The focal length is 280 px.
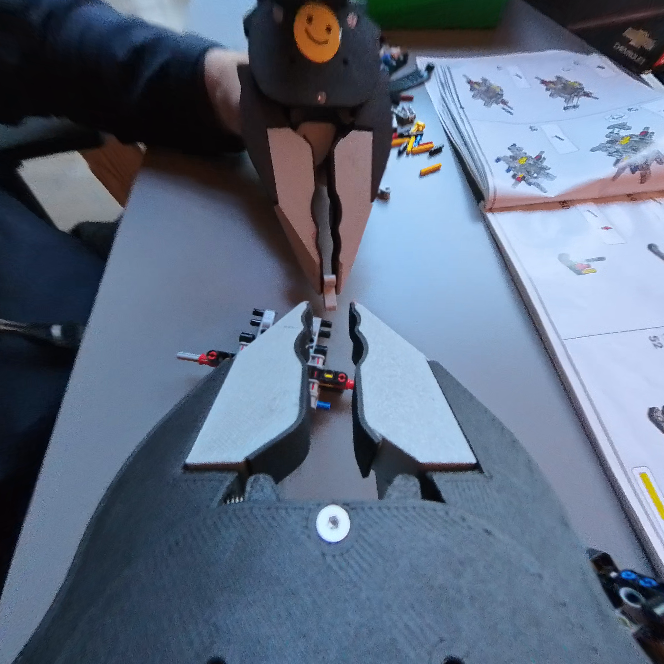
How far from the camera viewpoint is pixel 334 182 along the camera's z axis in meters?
0.175

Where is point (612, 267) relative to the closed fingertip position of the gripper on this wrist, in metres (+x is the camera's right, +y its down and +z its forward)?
(0.219, -0.036, 0.065)

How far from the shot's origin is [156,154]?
293 millimetres

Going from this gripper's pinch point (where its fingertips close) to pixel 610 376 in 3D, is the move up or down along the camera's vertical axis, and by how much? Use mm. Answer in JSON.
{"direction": "down", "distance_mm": 43}

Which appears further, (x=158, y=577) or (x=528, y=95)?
(x=528, y=95)

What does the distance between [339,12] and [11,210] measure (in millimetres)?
305

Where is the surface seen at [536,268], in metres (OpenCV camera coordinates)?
(0.161, -0.050, 0.219)

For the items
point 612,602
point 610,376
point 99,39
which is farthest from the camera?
point 99,39

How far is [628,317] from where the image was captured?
20.0 cm

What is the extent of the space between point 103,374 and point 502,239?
0.322 meters

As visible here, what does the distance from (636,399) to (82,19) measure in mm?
493

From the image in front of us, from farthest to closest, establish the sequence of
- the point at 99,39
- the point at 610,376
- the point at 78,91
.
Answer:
the point at 78,91, the point at 99,39, the point at 610,376

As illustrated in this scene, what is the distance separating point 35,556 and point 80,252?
27.6cm

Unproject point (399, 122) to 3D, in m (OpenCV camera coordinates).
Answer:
(0.074, -0.231, 0.307)

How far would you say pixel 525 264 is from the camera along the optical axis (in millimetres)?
221

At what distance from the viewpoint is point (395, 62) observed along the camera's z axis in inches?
13.70

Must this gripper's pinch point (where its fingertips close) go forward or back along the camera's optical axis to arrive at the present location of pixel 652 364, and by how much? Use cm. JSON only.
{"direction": "forward", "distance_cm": 3.3}

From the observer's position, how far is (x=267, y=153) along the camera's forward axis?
163mm

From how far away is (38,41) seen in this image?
0.742 ft

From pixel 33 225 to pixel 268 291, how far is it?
0.238 meters

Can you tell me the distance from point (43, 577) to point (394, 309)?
25.8cm

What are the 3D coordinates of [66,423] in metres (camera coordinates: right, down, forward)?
(-0.173, 0.060, 0.181)

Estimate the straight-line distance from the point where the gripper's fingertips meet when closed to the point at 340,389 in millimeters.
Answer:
64

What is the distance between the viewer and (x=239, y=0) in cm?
44.9

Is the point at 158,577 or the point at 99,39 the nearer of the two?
the point at 158,577

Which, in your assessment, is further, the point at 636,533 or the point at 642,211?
the point at 642,211

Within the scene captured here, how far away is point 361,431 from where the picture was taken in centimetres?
7.3
